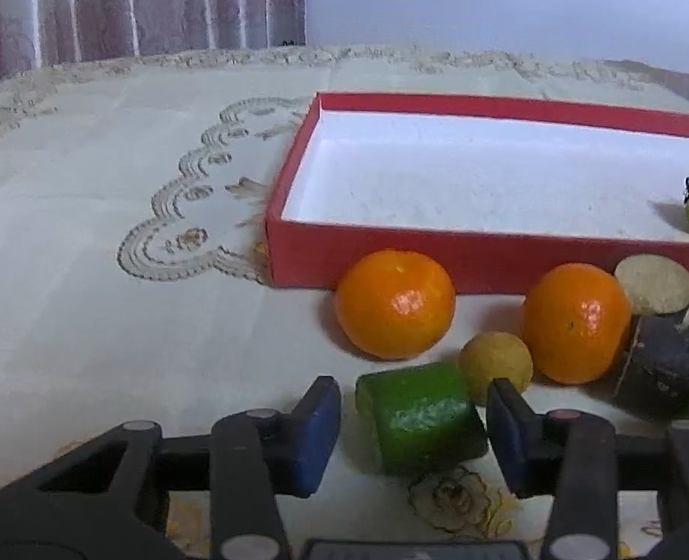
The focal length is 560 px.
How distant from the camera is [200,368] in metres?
0.21

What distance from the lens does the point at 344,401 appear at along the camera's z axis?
7.76 inches

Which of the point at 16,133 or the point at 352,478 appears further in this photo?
the point at 16,133

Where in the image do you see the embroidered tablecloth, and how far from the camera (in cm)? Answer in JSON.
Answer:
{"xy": [17, 257], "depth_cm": 28.0}

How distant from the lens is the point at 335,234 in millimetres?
237

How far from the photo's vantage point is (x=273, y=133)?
417mm

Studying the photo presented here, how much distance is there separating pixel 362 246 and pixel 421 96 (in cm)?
19.4

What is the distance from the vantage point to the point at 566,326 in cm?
18.4

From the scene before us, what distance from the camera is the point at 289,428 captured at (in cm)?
10.8

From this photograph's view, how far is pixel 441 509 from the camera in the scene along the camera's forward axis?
0.522 feet

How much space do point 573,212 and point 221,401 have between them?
223mm

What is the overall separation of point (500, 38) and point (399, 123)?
915mm

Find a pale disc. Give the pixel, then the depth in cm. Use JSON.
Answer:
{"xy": [656, 283], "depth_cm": 20.1}

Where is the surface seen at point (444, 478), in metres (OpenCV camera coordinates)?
(0.030, 0.063, 0.168)

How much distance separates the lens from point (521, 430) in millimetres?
107

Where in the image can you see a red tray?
(552, 261)

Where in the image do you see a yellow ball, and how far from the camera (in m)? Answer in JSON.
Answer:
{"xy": [496, 364], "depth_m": 0.184}

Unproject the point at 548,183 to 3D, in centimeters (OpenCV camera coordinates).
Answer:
(12.8, -6.1, 33.6)

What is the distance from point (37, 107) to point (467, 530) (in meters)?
0.57

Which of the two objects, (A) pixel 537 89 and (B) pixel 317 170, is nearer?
(B) pixel 317 170

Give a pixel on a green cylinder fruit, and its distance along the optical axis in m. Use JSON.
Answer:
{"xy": [421, 417], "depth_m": 0.143}

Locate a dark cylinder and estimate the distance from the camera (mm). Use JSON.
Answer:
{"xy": [669, 369], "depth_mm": 168}

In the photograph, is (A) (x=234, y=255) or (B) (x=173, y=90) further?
(B) (x=173, y=90)
